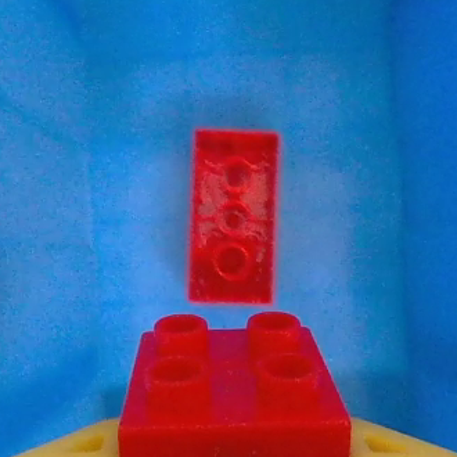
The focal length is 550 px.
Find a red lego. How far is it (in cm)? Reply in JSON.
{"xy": [234, 427], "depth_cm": 6.7}
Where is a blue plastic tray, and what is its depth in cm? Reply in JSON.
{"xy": [453, 74], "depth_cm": 16.7}
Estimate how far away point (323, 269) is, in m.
0.221
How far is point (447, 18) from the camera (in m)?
0.170
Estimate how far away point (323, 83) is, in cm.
22.2
